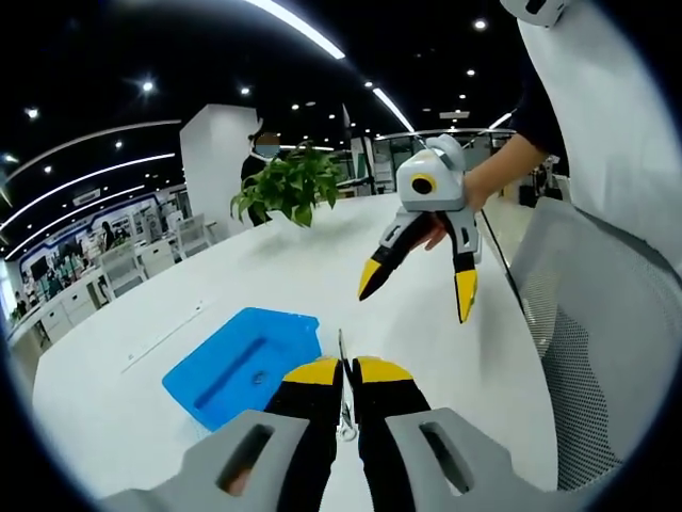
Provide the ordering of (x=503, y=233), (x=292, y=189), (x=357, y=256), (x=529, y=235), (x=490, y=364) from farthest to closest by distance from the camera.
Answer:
(x=503, y=233) > (x=292, y=189) > (x=357, y=256) > (x=529, y=235) > (x=490, y=364)

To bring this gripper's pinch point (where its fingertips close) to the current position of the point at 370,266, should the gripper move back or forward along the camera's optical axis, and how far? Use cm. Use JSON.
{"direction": "forward", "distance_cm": 14.9}

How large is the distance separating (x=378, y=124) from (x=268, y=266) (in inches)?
225.34

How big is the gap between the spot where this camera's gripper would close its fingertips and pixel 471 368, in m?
0.16

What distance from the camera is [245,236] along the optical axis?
109.8 centimetres

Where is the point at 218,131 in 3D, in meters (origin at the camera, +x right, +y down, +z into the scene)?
(-1.912, -1.889, 2.615)

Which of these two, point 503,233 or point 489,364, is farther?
point 503,233

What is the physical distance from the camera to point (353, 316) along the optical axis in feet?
1.06

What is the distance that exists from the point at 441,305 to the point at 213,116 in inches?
147.17

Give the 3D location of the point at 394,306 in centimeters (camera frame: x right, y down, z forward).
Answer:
(7.4, 7.5, 33.0)

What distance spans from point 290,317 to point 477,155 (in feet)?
21.61

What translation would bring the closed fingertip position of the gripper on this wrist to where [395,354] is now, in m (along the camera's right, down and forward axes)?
(0.054, 0.053, 0.121)

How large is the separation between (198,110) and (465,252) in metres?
4.29

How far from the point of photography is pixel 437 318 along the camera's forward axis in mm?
283

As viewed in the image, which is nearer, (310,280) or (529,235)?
(529,235)

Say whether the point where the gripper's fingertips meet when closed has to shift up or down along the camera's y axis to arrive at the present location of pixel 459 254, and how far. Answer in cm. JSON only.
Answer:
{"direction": "up", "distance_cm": 6.1}

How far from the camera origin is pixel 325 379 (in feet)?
0.28

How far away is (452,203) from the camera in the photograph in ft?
0.73

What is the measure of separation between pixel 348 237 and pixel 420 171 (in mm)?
522

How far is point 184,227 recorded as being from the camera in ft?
7.42

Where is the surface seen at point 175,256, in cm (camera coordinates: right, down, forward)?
(-211.5, -0.6, 220.8)

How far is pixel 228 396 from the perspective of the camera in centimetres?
19.4

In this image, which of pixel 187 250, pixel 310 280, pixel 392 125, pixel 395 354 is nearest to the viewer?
pixel 395 354

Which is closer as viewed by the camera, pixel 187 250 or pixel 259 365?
pixel 259 365

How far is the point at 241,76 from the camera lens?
2.21 meters

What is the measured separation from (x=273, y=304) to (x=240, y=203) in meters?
0.43

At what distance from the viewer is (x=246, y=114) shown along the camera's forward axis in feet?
9.89
